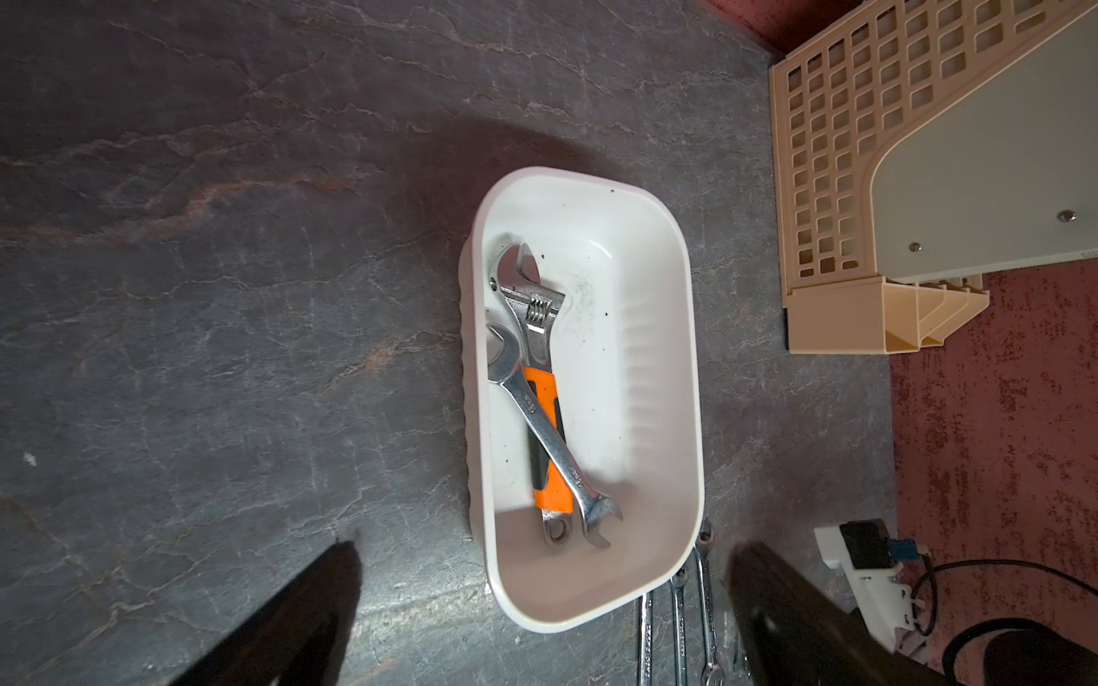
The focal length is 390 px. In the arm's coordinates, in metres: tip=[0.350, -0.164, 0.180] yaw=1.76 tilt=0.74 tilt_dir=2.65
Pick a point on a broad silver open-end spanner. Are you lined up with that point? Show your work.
Broad silver open-end spanner: pixel (505, 367)
Going straight down, the gripper lands at: (410, 448)
Offset right in the picture: about 0.056 m
Offset up in the picture: about 0.047 m
Picture right, in the arm's axes = (cos(yaw), sin(yaw)) = (cos(1.76), sin(1.76)) = (-0.188, 0.982)
Picture up, in the arm's axes = (-sin(yaw), cos(yaw)) = (-0.982, -0.188)
Move = offset right * picture right + offset up * picture up = 0.056 * (-0.188, 0.982) + 0.047 * (-0.982, -0.188) = (-0.057, 0.046) m
Target = tip + move = (0.350, -0.164) + (-0.057, 0.046) = (0.293, -0.118) m
Distance to move = sqrt((-0.057)^2 + 0.046^2) = 0.073 m
Lined up (within 0.02 m)? 0.073 >= 0.02, so no
